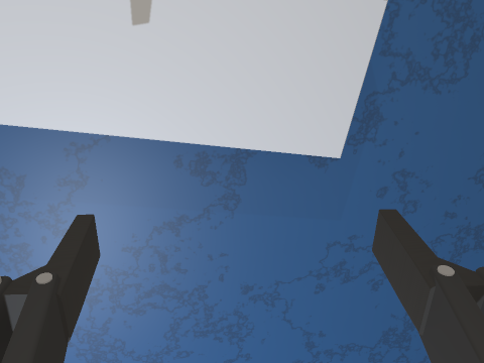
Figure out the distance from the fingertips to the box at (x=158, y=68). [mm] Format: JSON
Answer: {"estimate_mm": 103}
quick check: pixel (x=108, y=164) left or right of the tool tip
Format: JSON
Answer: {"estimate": "left"}
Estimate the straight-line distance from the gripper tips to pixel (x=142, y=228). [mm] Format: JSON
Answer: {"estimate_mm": 155}
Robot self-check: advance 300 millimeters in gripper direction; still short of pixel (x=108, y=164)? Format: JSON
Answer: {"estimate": false}
